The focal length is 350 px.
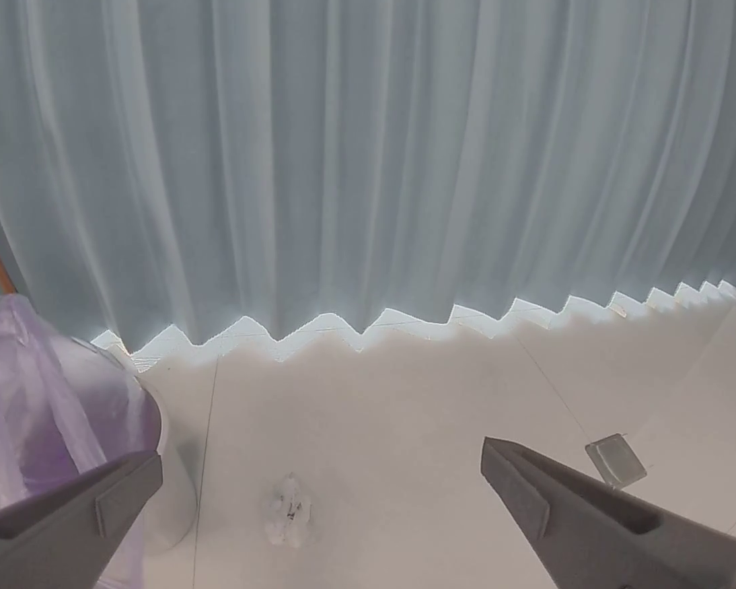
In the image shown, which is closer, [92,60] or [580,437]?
[92,60]

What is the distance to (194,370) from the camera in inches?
29.09

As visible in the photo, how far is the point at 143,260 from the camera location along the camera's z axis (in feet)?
2.220

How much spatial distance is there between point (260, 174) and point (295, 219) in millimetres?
123

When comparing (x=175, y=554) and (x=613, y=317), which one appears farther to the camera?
(x=613, y=317)

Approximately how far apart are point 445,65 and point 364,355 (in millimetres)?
629

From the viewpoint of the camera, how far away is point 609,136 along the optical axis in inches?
26.59

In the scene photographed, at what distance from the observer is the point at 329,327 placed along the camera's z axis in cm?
89.0

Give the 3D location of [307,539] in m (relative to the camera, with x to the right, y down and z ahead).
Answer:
(-0.087, 0.390, 0.480)

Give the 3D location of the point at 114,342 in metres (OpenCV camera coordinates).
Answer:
(-0.667, 0.134, 0.774)

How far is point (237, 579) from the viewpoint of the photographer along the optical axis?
413 millimetres

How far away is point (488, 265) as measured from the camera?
0.841 m

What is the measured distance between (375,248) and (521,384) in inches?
17.63

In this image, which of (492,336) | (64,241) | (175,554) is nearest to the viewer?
(175,554)

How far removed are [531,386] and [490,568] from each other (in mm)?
410

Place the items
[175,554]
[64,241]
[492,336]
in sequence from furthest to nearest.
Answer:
[492,336] > [64,241] > [175,554]

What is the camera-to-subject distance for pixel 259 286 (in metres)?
0.776

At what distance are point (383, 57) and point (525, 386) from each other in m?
0.721

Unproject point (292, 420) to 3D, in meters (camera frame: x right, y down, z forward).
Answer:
(-0.146, 0.251, 0.661)

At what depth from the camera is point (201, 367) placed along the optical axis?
747mm

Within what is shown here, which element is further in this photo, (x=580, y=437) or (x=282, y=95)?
(x=580, y=437)

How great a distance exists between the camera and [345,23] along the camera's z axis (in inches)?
20.09

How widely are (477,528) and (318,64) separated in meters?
0.830
